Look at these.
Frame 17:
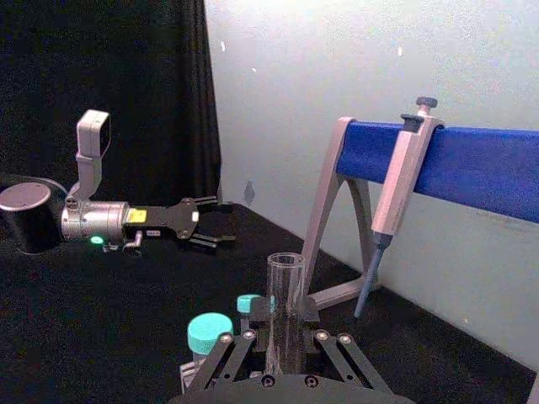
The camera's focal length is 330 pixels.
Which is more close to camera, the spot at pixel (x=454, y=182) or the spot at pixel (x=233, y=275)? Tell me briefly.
The spot at pixel (x=454, y=182), by the look of it.
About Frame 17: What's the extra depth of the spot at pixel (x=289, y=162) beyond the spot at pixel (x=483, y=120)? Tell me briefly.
369 millimeters.
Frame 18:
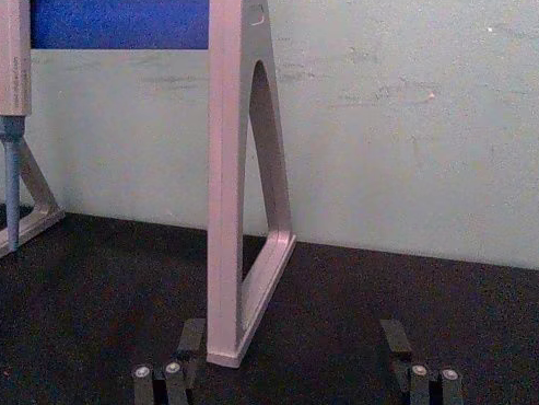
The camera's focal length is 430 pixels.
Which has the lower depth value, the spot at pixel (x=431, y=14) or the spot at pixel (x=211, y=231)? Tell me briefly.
The spot at pixel (x=211, y=231) is closer to the camera.
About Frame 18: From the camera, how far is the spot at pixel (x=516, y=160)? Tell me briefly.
363 millimeters from the camera.
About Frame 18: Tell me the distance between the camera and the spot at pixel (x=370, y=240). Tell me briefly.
It's roughly 430 millimeters from the lens.
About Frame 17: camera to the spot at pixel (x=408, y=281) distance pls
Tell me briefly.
Roughly 513 millimeters.
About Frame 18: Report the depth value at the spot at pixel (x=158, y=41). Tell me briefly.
Depth: 272 millimeters.
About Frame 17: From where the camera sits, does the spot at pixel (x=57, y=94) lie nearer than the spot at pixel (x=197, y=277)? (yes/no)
no
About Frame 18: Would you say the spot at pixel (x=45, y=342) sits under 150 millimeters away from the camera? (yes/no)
no
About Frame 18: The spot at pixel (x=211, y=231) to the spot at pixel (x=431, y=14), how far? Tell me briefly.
Close to 242 millimeters.
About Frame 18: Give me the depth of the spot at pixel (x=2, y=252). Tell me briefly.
It's about 441 millimeters away.
